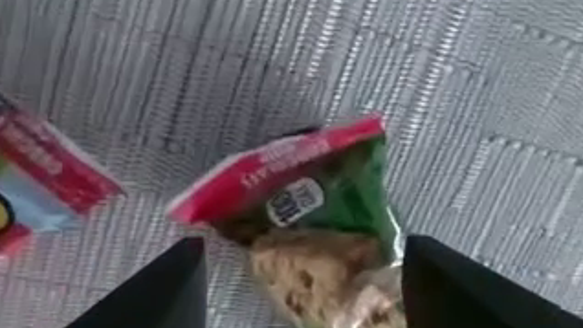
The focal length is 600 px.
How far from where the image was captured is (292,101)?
0.12 meters

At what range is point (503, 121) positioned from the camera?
137 mm

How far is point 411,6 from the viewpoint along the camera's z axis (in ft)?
0.39

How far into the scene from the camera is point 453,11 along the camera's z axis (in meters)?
0.12

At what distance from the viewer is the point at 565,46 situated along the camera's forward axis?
0.14 meters

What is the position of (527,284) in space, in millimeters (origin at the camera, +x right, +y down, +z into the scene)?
(60, 31, 158)

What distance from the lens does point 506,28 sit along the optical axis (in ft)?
0.42

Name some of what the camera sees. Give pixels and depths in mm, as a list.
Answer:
- green-wrapped bar [329, 266]: 119 mm

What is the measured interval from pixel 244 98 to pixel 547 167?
7.7cm

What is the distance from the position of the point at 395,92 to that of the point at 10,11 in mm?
76

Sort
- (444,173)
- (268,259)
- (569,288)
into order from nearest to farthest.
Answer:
(268,259)
(444,173)
(569,288)

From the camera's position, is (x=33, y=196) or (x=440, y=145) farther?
(x=440, y=145)

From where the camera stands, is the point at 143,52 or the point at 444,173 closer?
the point at 143,52

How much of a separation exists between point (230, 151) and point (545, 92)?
7.3 centimetres

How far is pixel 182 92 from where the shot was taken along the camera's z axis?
0.369 ft

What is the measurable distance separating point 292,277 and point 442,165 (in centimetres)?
4.4

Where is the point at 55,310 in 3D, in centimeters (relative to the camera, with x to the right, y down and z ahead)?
(-4.9, 3.1, 12.0)

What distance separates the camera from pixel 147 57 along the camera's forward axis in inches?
4.25
